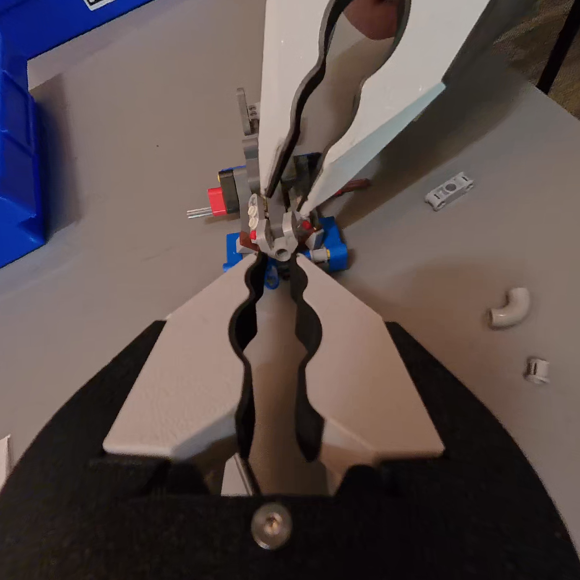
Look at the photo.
Prompt: From where the camera stands, is the spot at (x=447, y=417) or the spot at (x=448, y=226) closer?
Response: the spot at (x=447, y=417)

Prompt: What depth does the camera see the spot at (x=363, y=376) at?
Response: 0.081 meters

Prompt: How far off is the spot at (x=83, y=40) from whoever took this picture?
Response: 0.404 meters

Prompt: Distance from the spot at (x=53, y=292) to the spot at (x=122, y=468)?
Response: 0.201 meters

Prompt: At what distance from the camera does the spot at (x=53, y=292) appear?
Response: 0.214 meters

Prompt: Let me know the depth of the spot at (x=122, y=468).
Response: 0.059 meters

Prompt: Straight-line distance, the spot at (x=3, y=23) to the spot at (x=363, y=376)?
Response: 0.568 meters

Prompt: please estimate depth for the spot at (x=3, y=23)
Response: 0.380 meters

